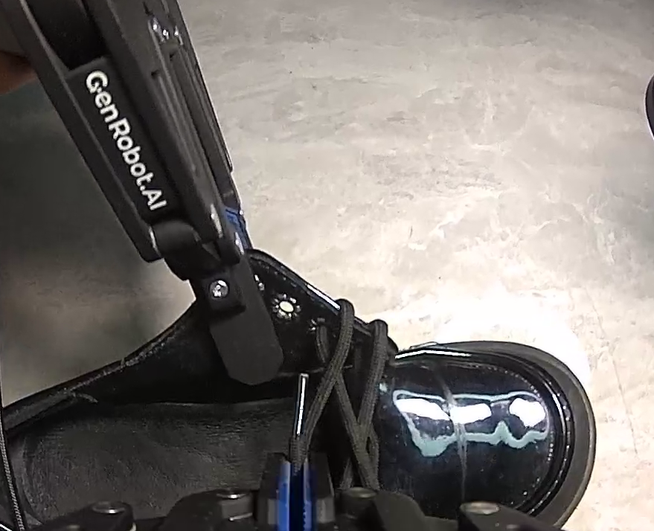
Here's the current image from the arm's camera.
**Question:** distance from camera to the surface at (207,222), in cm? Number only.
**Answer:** 12.1

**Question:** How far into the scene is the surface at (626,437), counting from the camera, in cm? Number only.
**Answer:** 22.9

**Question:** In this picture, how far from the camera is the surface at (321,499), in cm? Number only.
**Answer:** 10.5

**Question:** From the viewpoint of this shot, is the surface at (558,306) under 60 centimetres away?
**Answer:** Yep.

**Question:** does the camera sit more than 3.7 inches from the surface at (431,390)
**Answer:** Yep.

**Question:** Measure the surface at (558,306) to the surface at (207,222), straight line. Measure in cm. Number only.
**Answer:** 19.6

